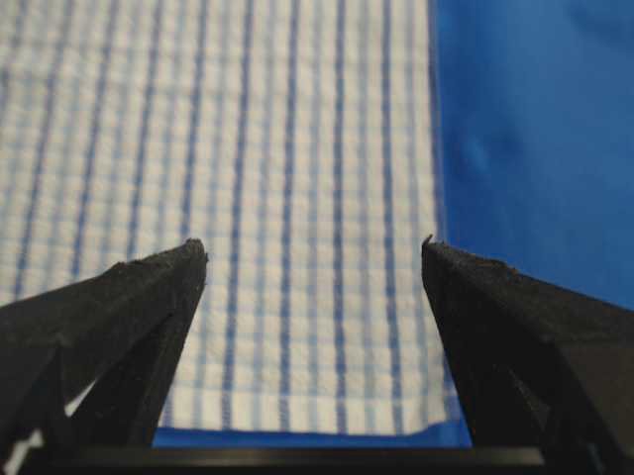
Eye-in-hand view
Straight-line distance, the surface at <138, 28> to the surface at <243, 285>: 0.153 m.
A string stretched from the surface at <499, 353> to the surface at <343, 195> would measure 0.208 m.
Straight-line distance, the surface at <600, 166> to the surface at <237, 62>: 0.197 m.
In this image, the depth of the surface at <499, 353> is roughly 0.111 m.
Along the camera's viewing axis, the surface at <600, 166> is 0.324 m out.
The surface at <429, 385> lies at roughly 0.288 m from the camera.
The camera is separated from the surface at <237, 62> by 0.335 m.
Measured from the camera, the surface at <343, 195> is 0.315 m away.
